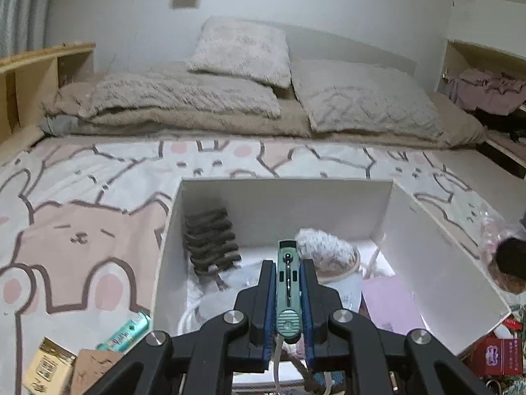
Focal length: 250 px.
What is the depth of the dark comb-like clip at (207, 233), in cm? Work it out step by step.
True size ≈ 7.6 cm
Edge pixels: (202, 212), (218, 273)
Size in the image = √((218 − 202)² + (273 − 212)²) = 63 px
Depth = focal length × true size ÷ size in the image = 250 × 7.6 ÷ 63 = 30.2 cm
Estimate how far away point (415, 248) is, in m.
0.32
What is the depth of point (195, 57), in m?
0.75
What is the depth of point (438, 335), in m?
0.26
